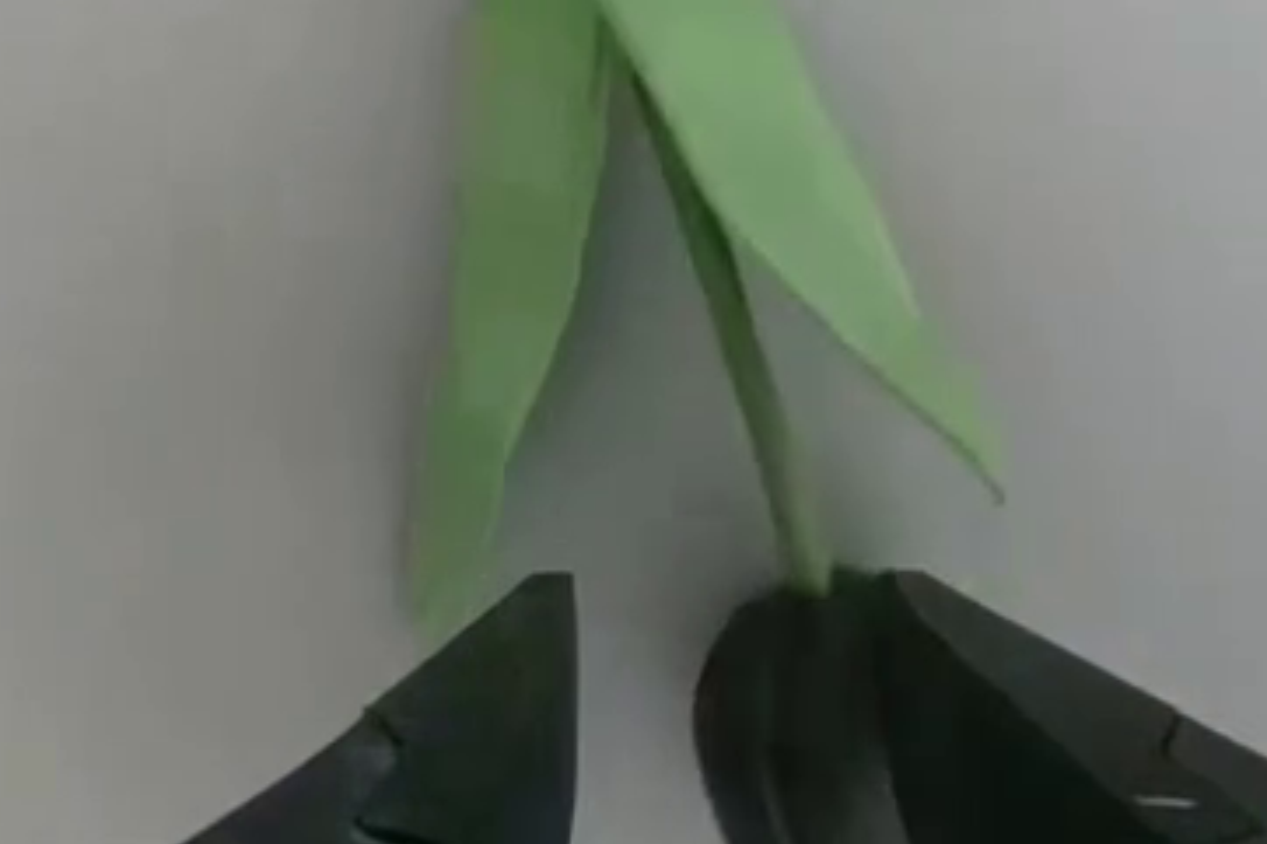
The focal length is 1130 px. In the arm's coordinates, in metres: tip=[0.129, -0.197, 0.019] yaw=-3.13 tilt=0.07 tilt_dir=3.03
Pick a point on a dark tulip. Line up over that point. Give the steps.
Dark tulip: at (810, 772)
Spot straight below the gripper: (703, 527)
Gap right in the image ≈ 0.010 m
Gap up in the image ≈ -0.020 m
Image right, in the arm's axes = (cos(yaw), sin(yaw)) = (cos(-3.13), sin(-3.13)) = (-1.000, -0.012)
Image up, in the arm's axes = (-sin(yaw), cos(yaw)) = (0.012, -1.000)
Move = gap right · image right + gap up · image up = 0.010 · (-1.000, -0.012) + (-0.020) · (0.012, -1.000) = (-0.010, 0.020) m
New position = tip + move = (0.129, -0.197) + (-0.010, 0.020) = (0.119, -0.177) m
Length of the move = √((-0.010)² + 0.020²) = 0.022 m
Lined up before the move (within 0.02 m)? 0.022 ≥ 0.02, so no
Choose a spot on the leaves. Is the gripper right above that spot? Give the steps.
Leaves: at (533, 176)
Spot straight below the gripper: (703, 527)
Gap right in the image ≈ -0.018 m
Gap up in the image ≈ 0.040 m
Image right, in the arm's axes = (cos(yaw), sin(yaw)) = (cos(-3.13), sin(-3.13)) = (-1.000, -0.012)
Image up, in the arm's axes = (-sin(yaw), cos(yaw)) = (0.012, -1.000)
Move = gap right · image right + gap up · image up = -0.018 · (-1.000, -0.012) + 0.040 · (0.012, -1.000) = (0.018, -0.040) m
New position = tip + move = (0.129, -0.197) + (0.018, -0.040) = (0.147, -0.237) m
Length of the move = √(0.018² + (-0.040)²) = 0.044 m
Lined up (within 0.02 m)? 0.044 ≥ 0.02, so no
